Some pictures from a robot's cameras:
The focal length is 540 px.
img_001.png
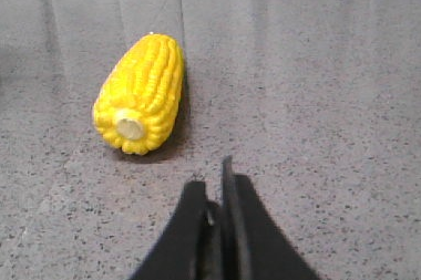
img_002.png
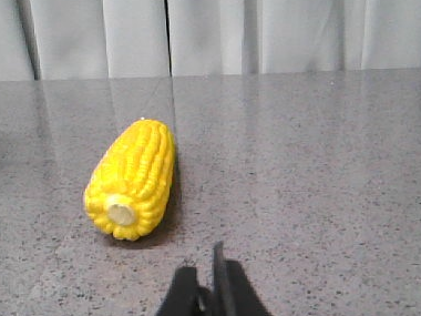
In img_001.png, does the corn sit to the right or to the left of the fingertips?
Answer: Left.
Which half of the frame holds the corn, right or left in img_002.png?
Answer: Left.
